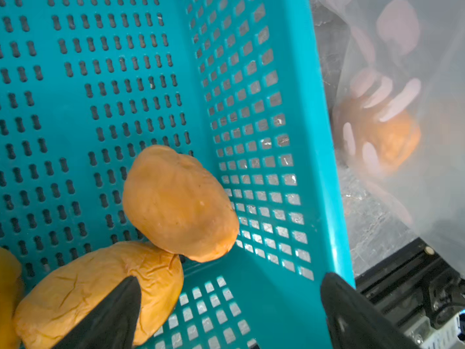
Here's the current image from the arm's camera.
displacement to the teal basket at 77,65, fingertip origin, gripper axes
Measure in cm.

10.9 cm left, 7.6 cm up, 10.8 cm forward

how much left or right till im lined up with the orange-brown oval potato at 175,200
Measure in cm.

3.1 cm left

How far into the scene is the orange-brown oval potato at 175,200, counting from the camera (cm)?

Around 12.8 cm

